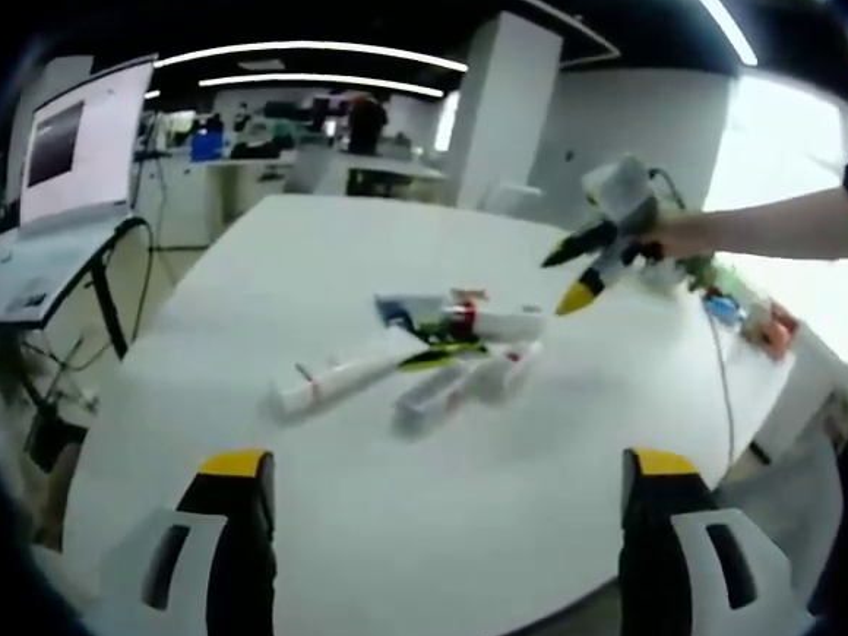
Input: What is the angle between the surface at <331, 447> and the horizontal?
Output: 0 degrees.
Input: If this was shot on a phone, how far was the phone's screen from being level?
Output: 58 degrees.
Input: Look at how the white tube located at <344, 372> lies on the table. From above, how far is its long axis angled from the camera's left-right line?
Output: 47 degrees.
